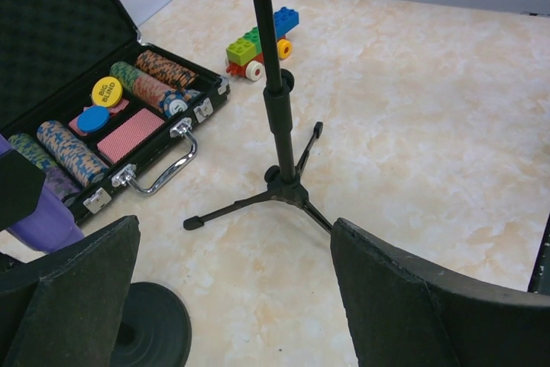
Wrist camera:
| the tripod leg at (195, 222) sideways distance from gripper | 4.0 centimeters to the left |
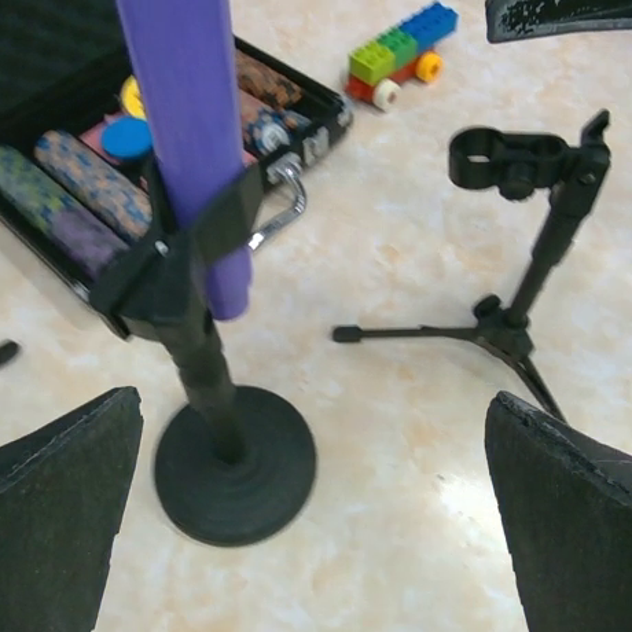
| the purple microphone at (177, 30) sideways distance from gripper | 3.8 centimeters to the left |
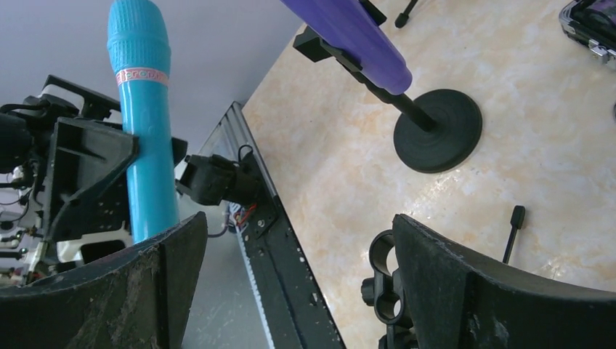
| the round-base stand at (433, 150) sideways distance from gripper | 15.7 centimeters to the right |
